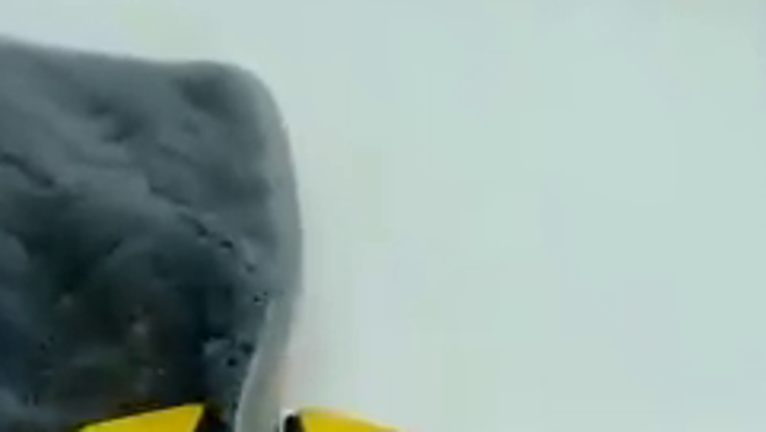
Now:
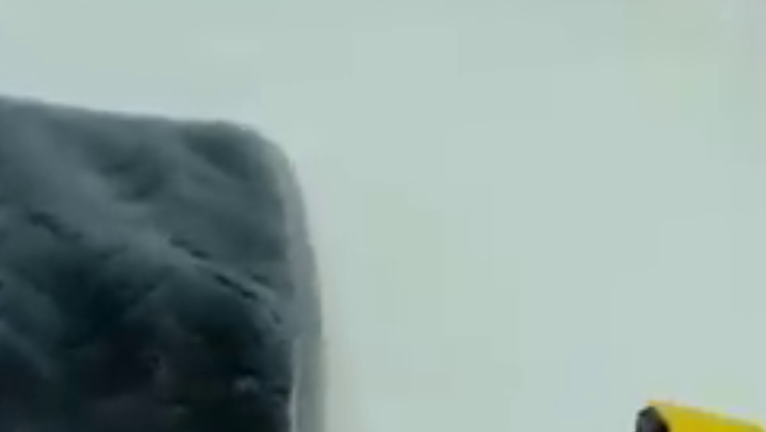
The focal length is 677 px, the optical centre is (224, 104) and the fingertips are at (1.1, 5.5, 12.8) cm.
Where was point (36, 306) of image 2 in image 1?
[4, 251]
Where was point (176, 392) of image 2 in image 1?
[151, 350]
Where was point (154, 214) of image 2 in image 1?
[133, 158]
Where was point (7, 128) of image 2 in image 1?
out of view
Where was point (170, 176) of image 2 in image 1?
[152, 119]
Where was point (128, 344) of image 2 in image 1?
[101, 296]
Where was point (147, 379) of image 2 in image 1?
[122, 335]
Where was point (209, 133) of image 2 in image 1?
[197, 75]
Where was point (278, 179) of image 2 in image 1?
[265, 126]
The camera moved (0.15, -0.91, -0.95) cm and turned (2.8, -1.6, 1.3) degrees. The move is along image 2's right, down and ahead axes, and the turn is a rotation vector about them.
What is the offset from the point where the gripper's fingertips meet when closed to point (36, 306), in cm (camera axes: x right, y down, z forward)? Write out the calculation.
Match in image 1: (4, 251)
Lens distortion: too large to triangulate
Estimated depth: about 16.1 cm
Right of the camera: about -4.8 cm
Down from the camera: about 5.1 cm
From the fingertips = (right, down, depth) - fingertips = (-4.8, 5.1, 16.1) - (1.1, 5.5, 12.8) = (-5.9, -0.4, 3.3) cm
Is that point where the fingertips would close? no
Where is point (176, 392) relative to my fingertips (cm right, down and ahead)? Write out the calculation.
Match in image 1: (151, 350)
Lens distortion: too large to triangulate
Estimated depth: about 14.1 cm
Right of the camera: about -1.1 cm
Down from the camera: about 6.4 cm
From the fingertips = (right, down, depth) - fingertips = (-1.1, 6.4, 14.1) - (1.1, 5.5, 12.8) = (-2.2, 0.9, 1.3) cm
Is that point where the fingertips would close? maybe
